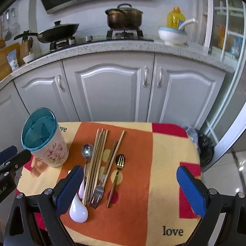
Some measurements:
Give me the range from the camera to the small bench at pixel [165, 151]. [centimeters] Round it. ~33 cm.
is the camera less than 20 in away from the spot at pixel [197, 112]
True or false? False.
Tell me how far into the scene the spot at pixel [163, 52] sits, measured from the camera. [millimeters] ~434 mm.
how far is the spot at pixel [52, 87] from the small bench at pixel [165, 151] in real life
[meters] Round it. ~0.67 m.
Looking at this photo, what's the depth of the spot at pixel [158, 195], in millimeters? ~236 mm.
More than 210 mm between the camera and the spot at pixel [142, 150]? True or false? True.
